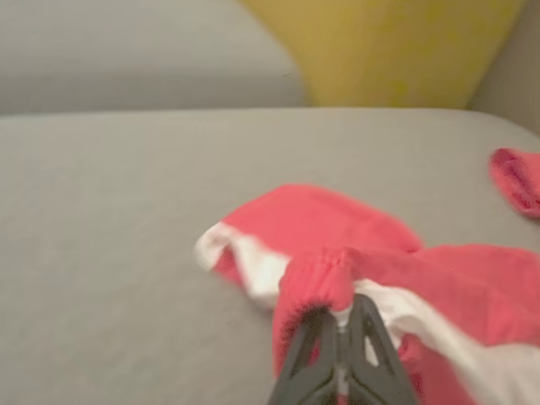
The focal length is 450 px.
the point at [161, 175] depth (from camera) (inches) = 13.2
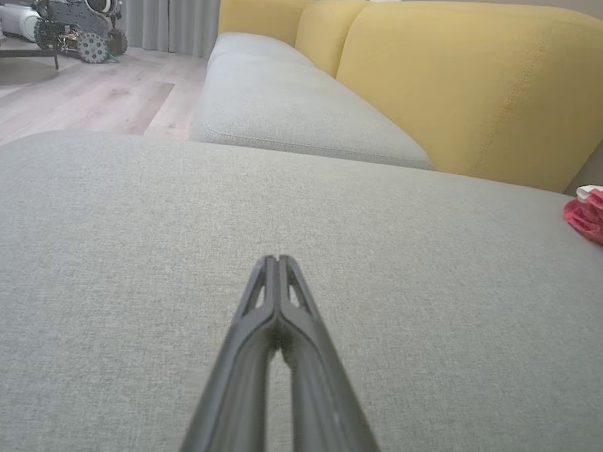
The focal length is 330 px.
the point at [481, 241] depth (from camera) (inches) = 15.0
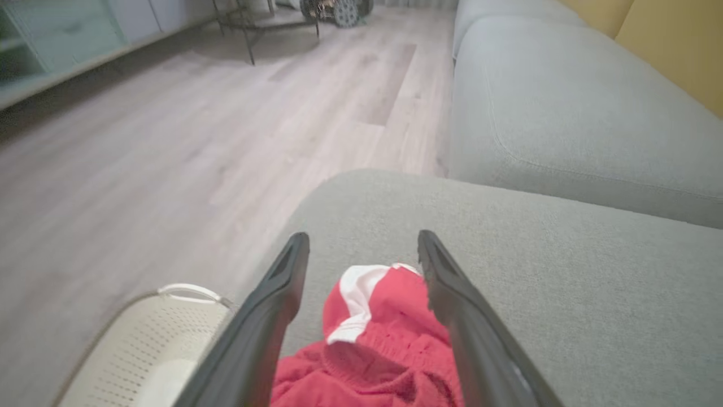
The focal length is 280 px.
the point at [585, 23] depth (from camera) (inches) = 47.3
